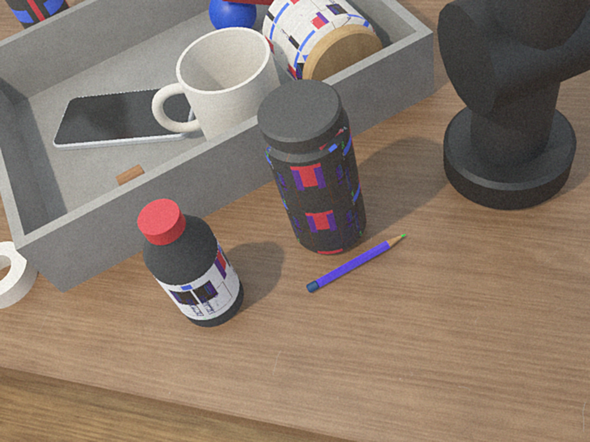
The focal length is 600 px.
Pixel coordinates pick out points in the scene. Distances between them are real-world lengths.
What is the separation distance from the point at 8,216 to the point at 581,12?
1.496 feet

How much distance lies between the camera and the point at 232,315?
49.7 centimetres

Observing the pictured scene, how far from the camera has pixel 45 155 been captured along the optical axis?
2.142ft

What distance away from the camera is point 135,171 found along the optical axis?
0.576 m

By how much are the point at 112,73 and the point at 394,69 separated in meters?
0.350

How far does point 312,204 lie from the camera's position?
0.450 m

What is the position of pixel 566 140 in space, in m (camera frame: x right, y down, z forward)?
(0.220, -0.065, 0.489)

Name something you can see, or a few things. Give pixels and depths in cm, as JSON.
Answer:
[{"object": "pencil", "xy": [352, 264], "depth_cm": 49.6}, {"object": "bottle", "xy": [189, 264], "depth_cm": 42.6}, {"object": "ball", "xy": [231, 15], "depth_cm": 66.2}, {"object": "jar", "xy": [318, 37], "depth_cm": 54.4}]

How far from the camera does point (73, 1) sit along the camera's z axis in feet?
2.707

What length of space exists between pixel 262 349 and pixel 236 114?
0.212m

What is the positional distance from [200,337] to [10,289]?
0.186 meters

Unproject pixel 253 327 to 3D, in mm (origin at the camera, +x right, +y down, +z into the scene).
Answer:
(-34, 86, 489)

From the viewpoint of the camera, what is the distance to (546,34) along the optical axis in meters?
0.369

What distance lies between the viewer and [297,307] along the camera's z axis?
1.613 ft

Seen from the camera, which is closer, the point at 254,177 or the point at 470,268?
the point at 470,268

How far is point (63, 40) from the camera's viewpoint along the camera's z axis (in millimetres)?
688

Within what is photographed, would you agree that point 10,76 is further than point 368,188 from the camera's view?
Yes

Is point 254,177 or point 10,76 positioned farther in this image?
point 10,76
